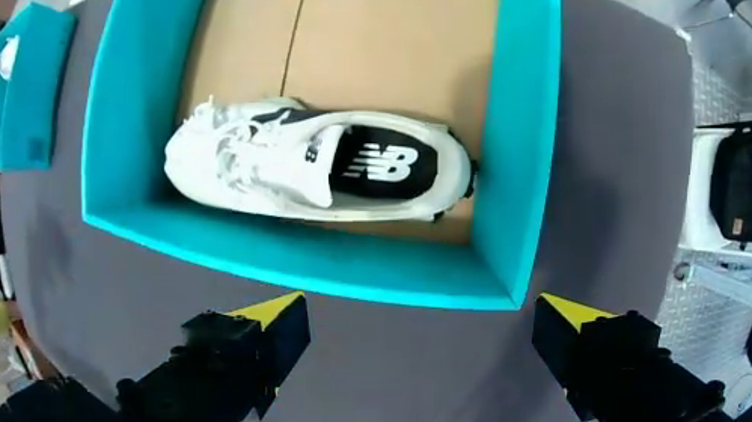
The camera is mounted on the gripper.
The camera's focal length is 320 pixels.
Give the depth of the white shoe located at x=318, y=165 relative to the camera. Looks like 19.1 centimeters.
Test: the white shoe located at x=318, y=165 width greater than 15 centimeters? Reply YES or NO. NO.
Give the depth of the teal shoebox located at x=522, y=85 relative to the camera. Close to 21.3 centimeters.
